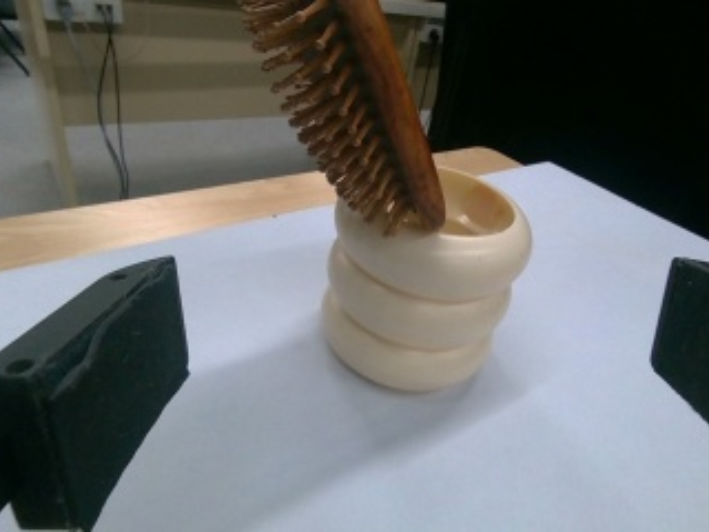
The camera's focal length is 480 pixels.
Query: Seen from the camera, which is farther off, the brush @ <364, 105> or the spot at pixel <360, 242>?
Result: the spot at pixel <360, 242>
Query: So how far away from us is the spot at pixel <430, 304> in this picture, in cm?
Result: around 22.8 cm
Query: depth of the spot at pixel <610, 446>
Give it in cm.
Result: around 25.4 cm
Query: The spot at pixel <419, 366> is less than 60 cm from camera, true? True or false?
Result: true
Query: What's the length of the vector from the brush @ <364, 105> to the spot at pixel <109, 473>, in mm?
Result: around 133 mm
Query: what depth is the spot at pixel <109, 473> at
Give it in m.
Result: around 0.070 m
